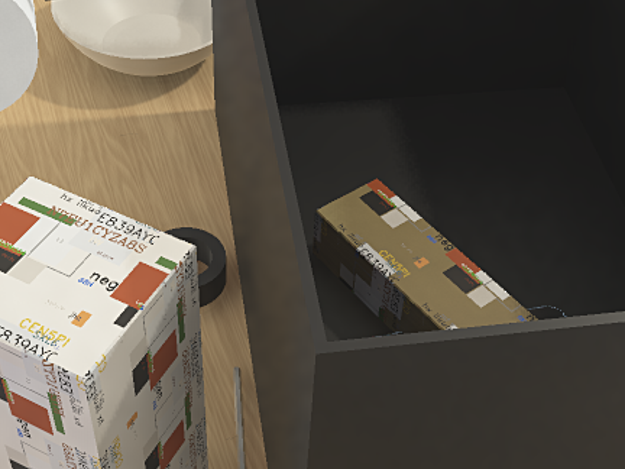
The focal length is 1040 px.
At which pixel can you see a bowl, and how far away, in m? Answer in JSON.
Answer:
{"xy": [139, 10], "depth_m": 0.793}

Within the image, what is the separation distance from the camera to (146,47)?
766 mm

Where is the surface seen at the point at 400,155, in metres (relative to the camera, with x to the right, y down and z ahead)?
(0.059, -0.053, 0.699)

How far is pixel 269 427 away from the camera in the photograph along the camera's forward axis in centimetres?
49.9

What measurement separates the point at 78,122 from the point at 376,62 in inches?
8.20

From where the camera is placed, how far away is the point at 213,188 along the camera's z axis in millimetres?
673

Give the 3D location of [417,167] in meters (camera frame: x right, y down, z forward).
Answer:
(0.070, -0.045, 0.692)

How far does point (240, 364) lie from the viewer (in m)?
0.578

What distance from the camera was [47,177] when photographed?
2.209 feet

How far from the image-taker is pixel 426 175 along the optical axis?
68.6cm

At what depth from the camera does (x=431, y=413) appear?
0.347 metres

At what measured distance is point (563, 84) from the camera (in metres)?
0.757
